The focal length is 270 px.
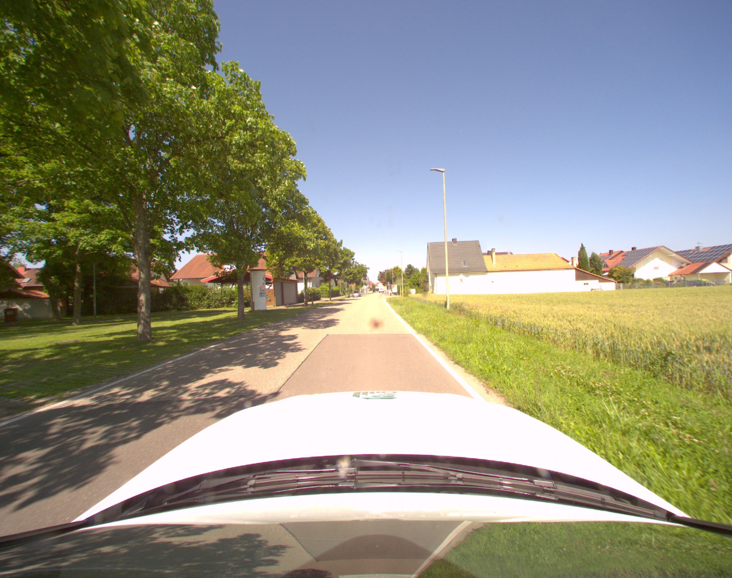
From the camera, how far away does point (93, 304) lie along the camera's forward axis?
1968 cm

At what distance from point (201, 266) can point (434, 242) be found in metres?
39.7

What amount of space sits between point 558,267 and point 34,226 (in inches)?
2273

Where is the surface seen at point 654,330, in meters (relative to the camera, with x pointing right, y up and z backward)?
(5.33, -0.81, -5.16)

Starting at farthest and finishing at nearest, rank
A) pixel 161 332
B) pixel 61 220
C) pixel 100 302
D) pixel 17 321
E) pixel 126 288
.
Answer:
pixel 126 288 > pixel 100 302 > pixel 17 321 > pixel 61 220 > pixel 161 332

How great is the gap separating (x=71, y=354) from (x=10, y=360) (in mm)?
1035

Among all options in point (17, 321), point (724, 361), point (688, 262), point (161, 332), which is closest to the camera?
point (724, 361)

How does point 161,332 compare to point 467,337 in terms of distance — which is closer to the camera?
point 467,337

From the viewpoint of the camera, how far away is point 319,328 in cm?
1091

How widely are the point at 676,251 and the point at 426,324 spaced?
260 ft

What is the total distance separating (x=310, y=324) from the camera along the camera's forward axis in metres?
12.6

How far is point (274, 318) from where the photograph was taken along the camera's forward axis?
1637 cm

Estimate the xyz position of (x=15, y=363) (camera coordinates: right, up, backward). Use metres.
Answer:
(-8.36, -1.78, -6.45)

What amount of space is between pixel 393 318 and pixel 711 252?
91.1 m

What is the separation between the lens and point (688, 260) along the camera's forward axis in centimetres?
5802

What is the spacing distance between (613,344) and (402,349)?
4223mm

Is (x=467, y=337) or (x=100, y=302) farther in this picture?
(x=100, y=302)

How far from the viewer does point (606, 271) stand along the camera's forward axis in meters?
66.3

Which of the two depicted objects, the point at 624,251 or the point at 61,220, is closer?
the point at 61,220

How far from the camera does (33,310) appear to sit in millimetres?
22560

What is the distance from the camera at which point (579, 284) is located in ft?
151

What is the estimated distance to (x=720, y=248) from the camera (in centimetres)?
6187

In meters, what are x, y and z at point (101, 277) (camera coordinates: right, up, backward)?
(-24.90, 0.94, -25.30)
